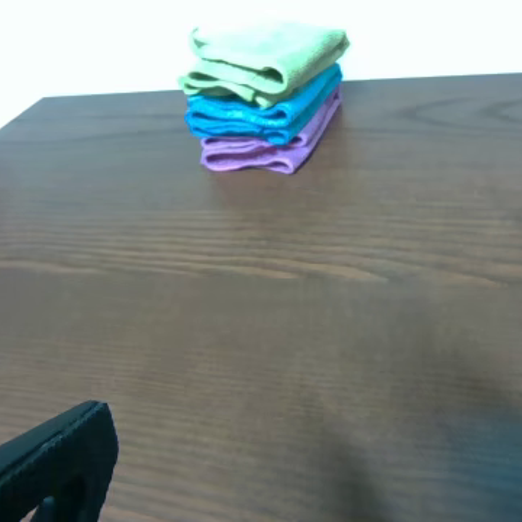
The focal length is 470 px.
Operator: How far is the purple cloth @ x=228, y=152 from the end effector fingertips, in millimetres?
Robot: The purple cloth @ x=228, y=152 is 389 mm away.
